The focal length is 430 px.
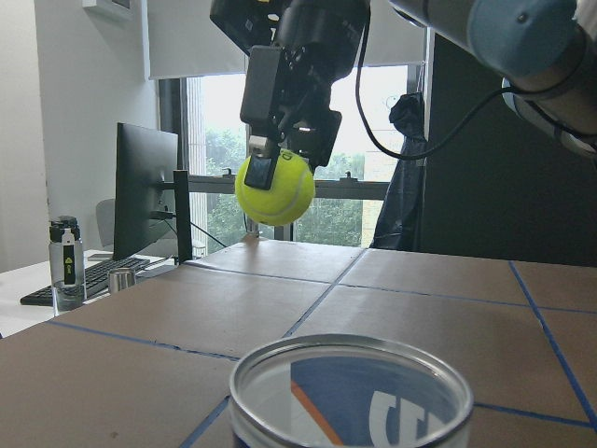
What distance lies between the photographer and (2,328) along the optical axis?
3.099 ft

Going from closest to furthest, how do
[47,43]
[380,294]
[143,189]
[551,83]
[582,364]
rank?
[551,83]
[582,364]
[380,294]
[143,189]
[47,43]

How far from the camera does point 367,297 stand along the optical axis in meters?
0.879

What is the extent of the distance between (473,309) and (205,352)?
0.503 m

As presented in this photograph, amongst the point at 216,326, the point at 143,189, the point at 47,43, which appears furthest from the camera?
the point at 47,43

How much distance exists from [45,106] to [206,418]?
2.156m

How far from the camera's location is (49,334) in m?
0.679

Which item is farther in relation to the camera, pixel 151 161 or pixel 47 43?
pixel 47 43

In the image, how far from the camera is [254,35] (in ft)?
1.289

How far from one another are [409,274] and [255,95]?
2.650 feet

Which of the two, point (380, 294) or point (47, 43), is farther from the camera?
point (47, 43)

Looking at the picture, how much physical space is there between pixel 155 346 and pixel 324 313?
300 mm

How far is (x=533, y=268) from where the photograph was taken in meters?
1.122

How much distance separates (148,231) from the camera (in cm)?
117.3

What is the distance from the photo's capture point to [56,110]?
2179mm

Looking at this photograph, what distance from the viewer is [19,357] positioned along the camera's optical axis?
0.601 meters

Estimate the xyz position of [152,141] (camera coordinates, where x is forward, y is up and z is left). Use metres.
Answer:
(1.170, 0.229, 0.395)

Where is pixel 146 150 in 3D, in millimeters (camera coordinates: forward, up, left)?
(1122, 196, 393)

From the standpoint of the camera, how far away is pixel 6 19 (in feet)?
6.775

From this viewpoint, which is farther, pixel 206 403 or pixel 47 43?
pixel 47 43

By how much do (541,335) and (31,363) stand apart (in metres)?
0.765

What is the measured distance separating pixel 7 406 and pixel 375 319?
53.9cm

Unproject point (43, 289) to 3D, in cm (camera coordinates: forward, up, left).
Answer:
(114.7, -16.8, 67.7)
